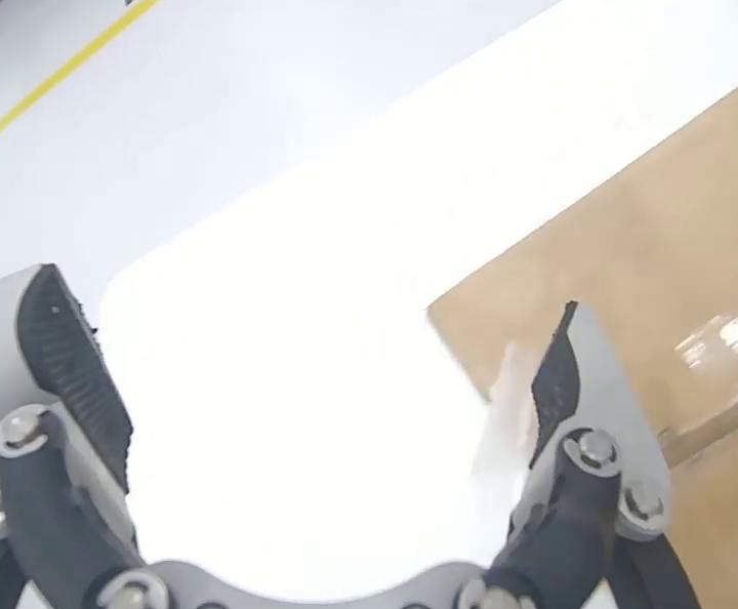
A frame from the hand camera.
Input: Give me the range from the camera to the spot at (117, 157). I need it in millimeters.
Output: Roughly 1670mm.
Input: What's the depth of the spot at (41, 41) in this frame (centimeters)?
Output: Roughly 217cm.
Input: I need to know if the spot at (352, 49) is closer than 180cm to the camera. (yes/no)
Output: Yes.
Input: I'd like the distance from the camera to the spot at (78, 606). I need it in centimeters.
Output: Roughly 6cm.
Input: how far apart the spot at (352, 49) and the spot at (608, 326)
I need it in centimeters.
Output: Roughly 140cm.
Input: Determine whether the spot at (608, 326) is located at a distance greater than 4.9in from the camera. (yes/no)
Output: Yes.
